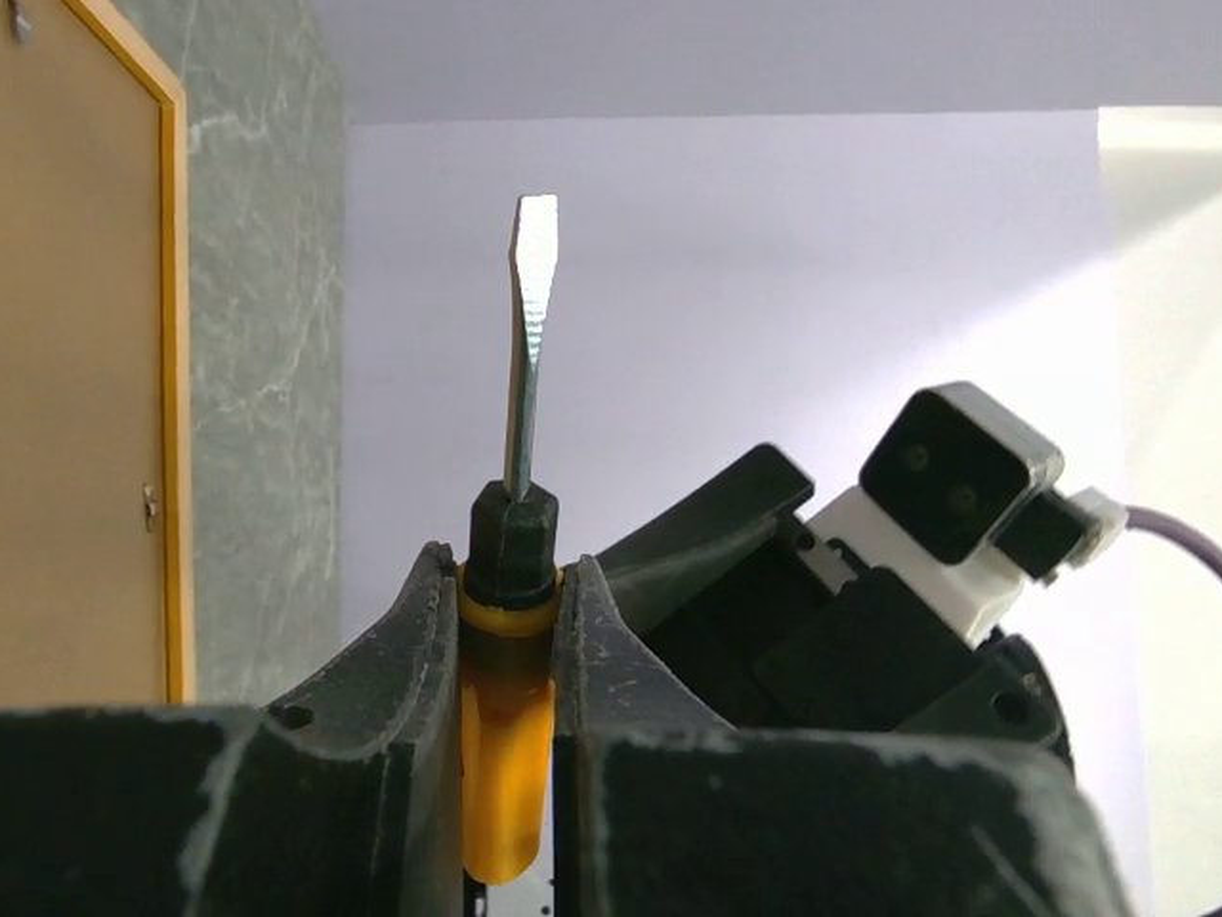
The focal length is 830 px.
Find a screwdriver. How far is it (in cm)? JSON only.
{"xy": [506, 574], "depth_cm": 12.5}
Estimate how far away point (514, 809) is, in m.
0.15
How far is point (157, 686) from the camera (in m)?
0.39
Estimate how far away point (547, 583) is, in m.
0.13
